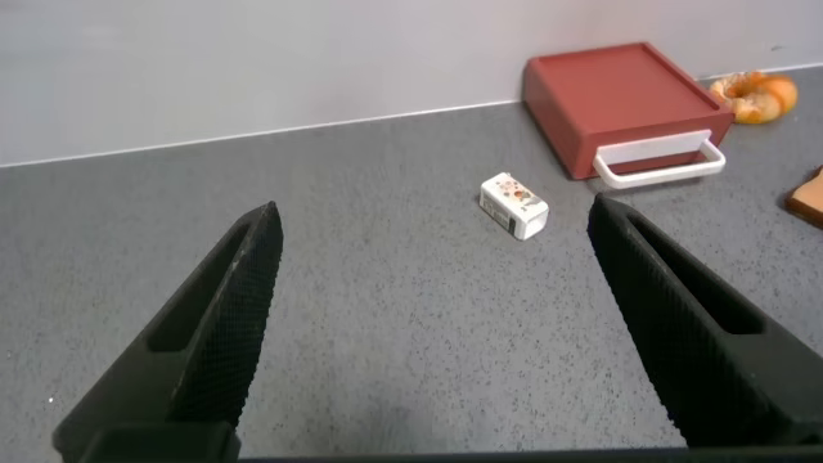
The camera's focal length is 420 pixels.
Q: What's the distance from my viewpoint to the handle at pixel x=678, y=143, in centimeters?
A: It's about 53.0cm away.
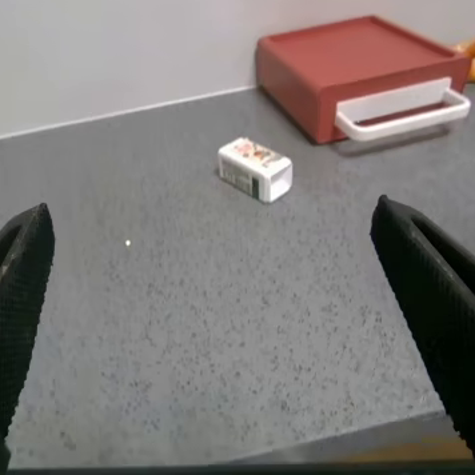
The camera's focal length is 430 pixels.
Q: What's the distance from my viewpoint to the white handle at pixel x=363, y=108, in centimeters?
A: It's about 52.2cm away.
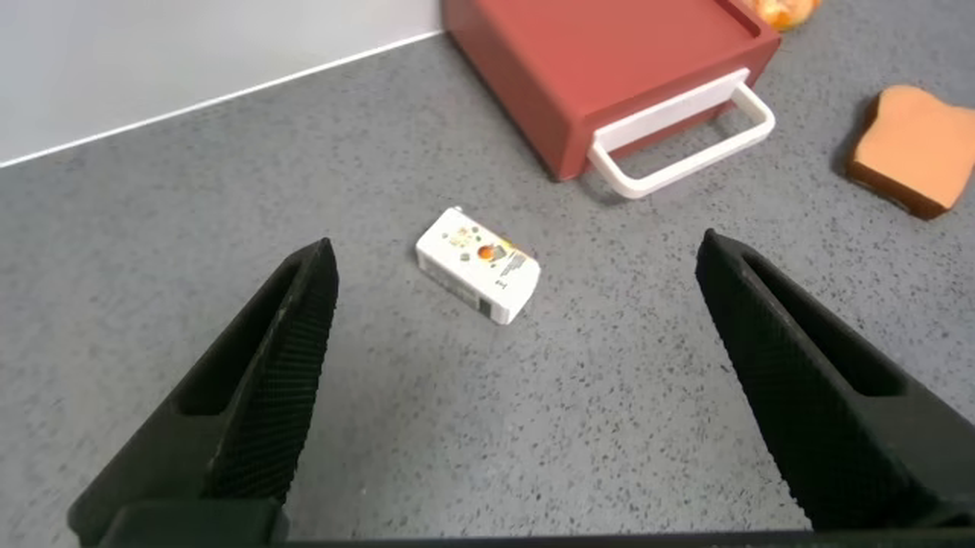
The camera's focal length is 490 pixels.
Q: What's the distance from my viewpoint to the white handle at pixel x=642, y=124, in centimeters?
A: It's about 37.8cm away.
